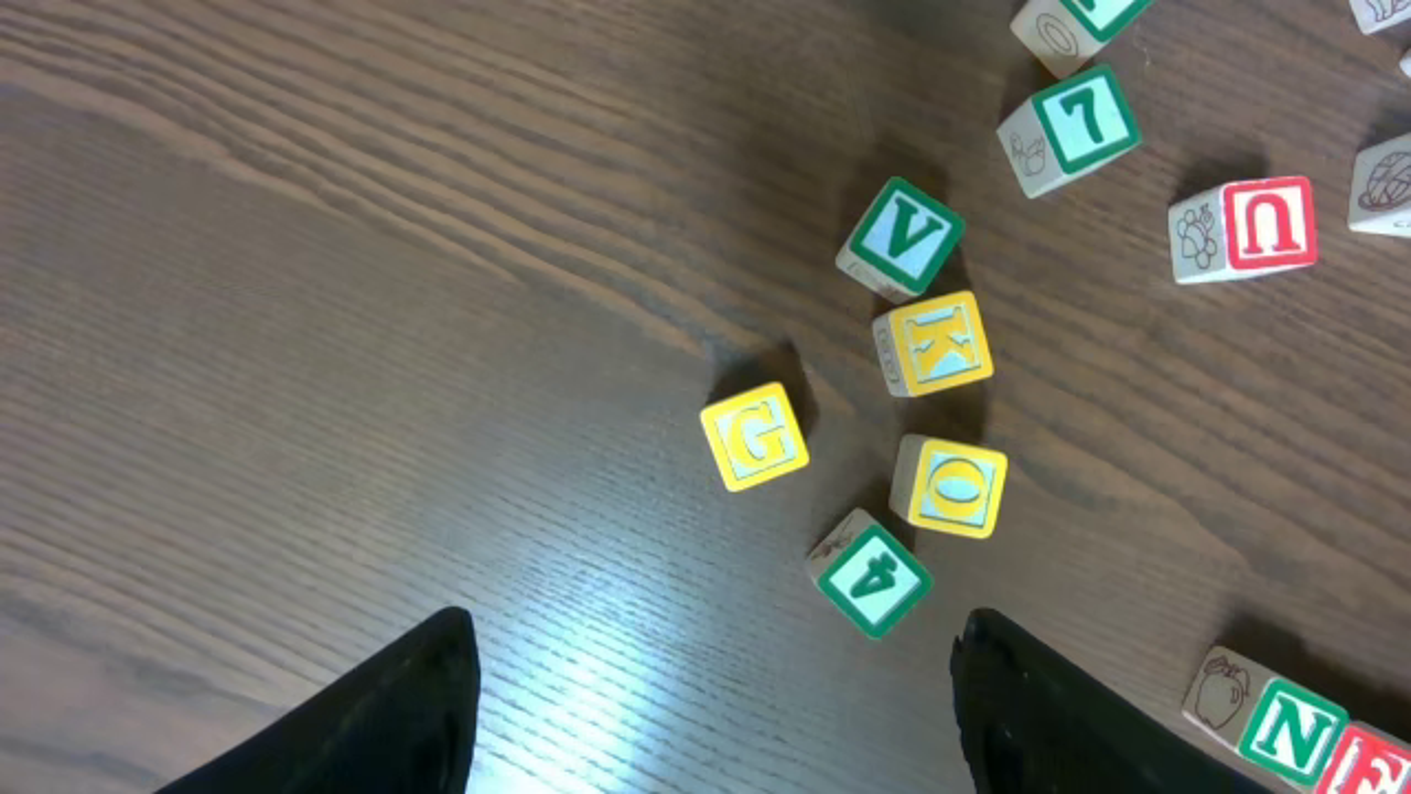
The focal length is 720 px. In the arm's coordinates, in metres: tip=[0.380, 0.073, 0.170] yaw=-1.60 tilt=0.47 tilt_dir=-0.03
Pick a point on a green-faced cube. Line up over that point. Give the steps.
Green-faced cube: pixel (905, 239)
Where the gripper would land: (706, 494)
Gap right in the picture: about 0.065 m
Gap up in the picture: about 0.090 m
Picture right, in the arm's axes = (cos(yaw), sin(yaw)) = (cos(-1.60), sin(-1.60)) = (-0.029, -1.000)
Picture up, in the arm's axes = (-sin(yaw), cos(yaw)) = (1.000, -0.029)
Move = gap right * picture right + gap up * picture up = 0.065 * (-0.029, -1.000) + 0.090 * (1.000, -0.029) = (0.088, -0.068) m
New position = tip + move = (0.380, 0.073) + (0.088, -0.068) = (0.468, 0.005) m
Length of the move = sqrt(0.088^2 + (-0.068)^2) = 0.111 m
Lined up to begin with (within 0.02 m)? 0.111 >= 0.02, so no
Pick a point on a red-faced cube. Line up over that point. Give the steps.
Red-faced cube: pixel (1246, 223)
Where the gripper would land: (706, 494)
Gap right in the picture: about 0.180 m
Gap up in the picture: about 0.097 m
Picture right, in the arm's axes = (cos(yaw), sin(yaw)) = (cos(-1.60), sin(-1.60)) = (-0.029, -1.000)
Picture up, in the arm's axes = (-sin(yaw), cos(yaw)) = (1.000, -0.029)
Move = gap right * picture right + gap up * picture up = 0.180 * (-0.029, -1.000) + 0.097 * (1.000, -0.029) = (0.092, -0.183) m
New position = tip + move = (0.380, 0.073) + (0.092, -0.183) = (0.472, -0.110) m
Length of the move = sqrt(0.092^2 + (-0.183)^2) = 0.205 m
Lined up to begin with (within 0.02 m)? 0.205 >= 0.02, so no
